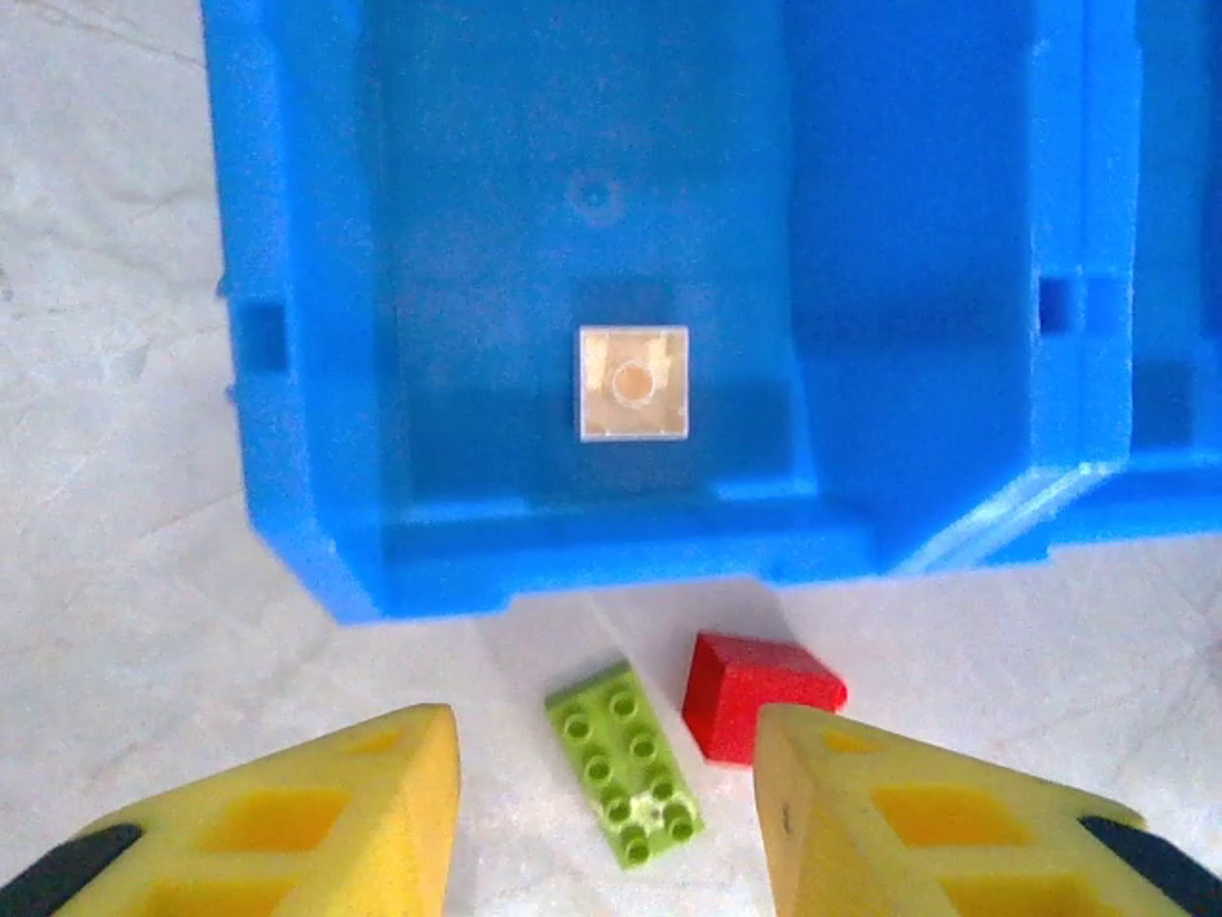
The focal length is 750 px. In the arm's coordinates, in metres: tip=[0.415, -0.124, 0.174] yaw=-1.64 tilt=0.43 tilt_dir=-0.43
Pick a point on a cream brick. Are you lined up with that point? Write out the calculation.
Cream brick: at (634, 381)
Spot straight below the gripper: (541, 582)
Gap right in the image ≈ 0.030 m
Gap up in the image ≈ 0.051 m
Image right, in the arm's axes = (cos(yaw), sin(yaw)) = (cos(-1.64), sin(-1.64)) = (-0.069, -0.998)
Image up, in the arm's axes = (-sin(yaw), cos(yaw)) = (0.998, -0.069)
Move = gap right × image right + gap up × image up = 0.030 × (-0.069, -0.998) + 0.051 × (0.998, -0.069) = (0.049, -0.033) m
New position = tip + move = (0.415, -0.124) + (0.049, -0.033) = (0.464, -0.157) m
Distance to move = √(0.049² + (-0.033)²) = 0.059 m
Lined up (within 0.02 m)? 0.059 ≥ 0.02, so no
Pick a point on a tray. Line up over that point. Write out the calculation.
Tray: at (306, 480)
Spot straight below the gripper: (541, 582)
Gap right in the image ≈ -0.043 m
Gap up in the image ≈ 0.030 m
Image right, in the arm's axes = (cos(yaw), sin(yaw)) = (cos(-1.64), sin(-1.64)) = (-0.069, -0.998)
Image up, in the arm's axes = (-sin(yaw), cos(yaw)) = (0.998, -0.069)
Move = gap right × image right + gap up × image up = -0.043 × (-0.069, -0.998) + 0.030 × (0.998, -0.069) = (0.033, 0.041) m
New position = tip + move = (0.415, -0.124) + (0.033, 0.041) = (0.448, -0.083) m
Distance to move = √(0.033² + 0.041²) = 0.053 m
Lined up before moving (within 0.02 m)? 0.053 ≥ 0.02, so no
